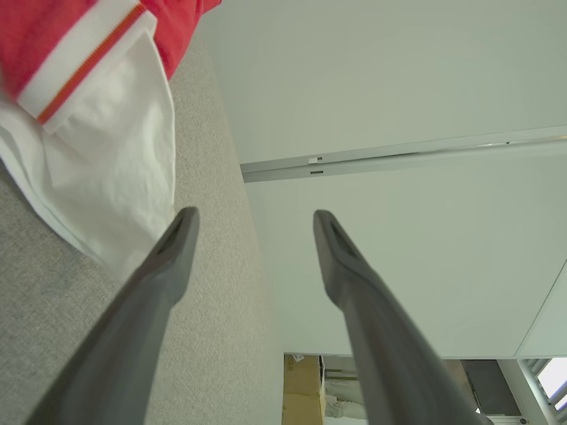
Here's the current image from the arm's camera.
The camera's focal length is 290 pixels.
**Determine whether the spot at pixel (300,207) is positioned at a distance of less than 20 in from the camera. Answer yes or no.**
No.

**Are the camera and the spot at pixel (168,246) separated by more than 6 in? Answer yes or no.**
No.

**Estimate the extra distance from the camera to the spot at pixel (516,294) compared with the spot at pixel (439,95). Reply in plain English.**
The spot at pixel (516,294) is farther from the camera than the spot at pixel (439,95) by 12.4 in.

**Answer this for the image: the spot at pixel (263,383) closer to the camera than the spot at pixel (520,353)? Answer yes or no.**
Yes.

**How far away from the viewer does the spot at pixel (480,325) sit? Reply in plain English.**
The distance between the camera and the spot at pixel (480,325) comes out to 42.0 in.

